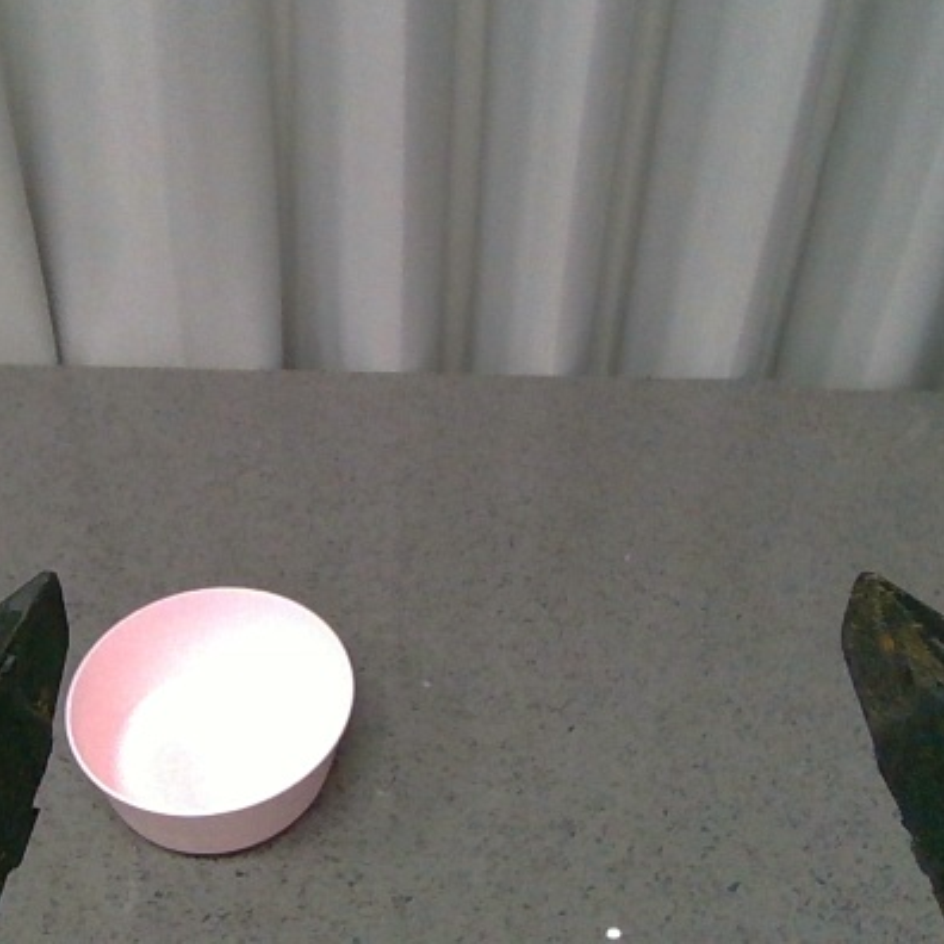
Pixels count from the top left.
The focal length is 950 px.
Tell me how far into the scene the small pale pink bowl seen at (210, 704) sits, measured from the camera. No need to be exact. The small pale pink bowl seen at (210, 704) sits about 18 inches away.
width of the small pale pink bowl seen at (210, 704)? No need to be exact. Something like 5 inches.
